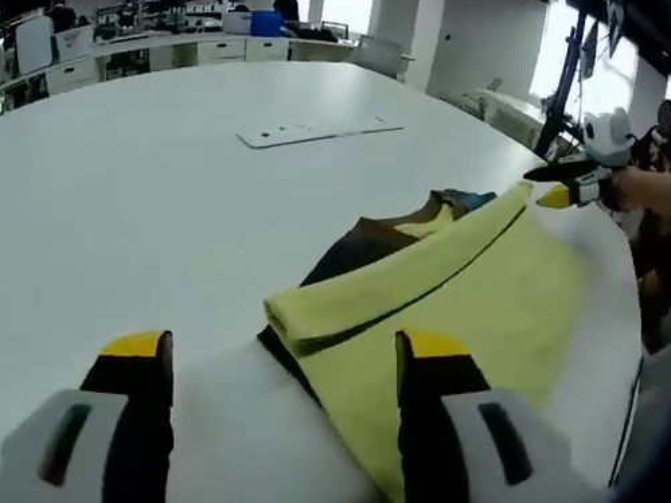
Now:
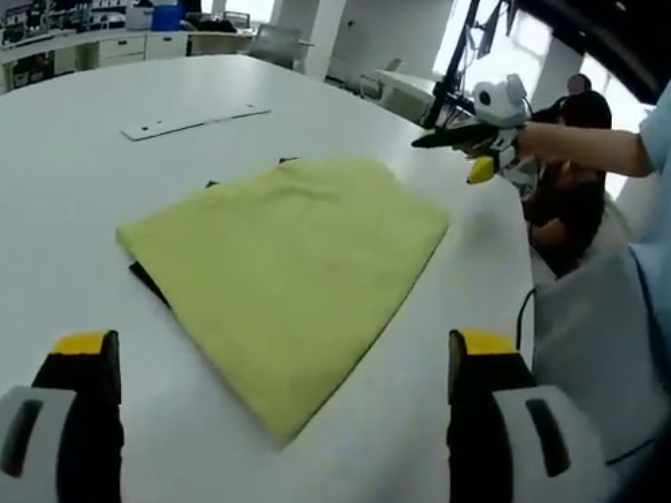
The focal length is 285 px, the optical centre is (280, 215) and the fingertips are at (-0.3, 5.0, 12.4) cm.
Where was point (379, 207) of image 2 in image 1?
[534, 259]
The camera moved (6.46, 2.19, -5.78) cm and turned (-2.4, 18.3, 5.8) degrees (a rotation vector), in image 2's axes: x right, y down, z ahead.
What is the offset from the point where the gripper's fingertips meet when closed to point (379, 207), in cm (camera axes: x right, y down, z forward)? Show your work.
In image 1: (534, 259)
Lens distortion: too large to triangulate
Estimated depth: about 33.7 cm
Right of the camera: about 12.3 cm
Down from the camera: about -0.9 cm
Offset = (right, down, depth) - fingertips = (12.3, -0.9, 33.7) - (-0.3, 5.0, 12.4) = (12.6, -5.9, 21.3) cm
Between the fingers? no
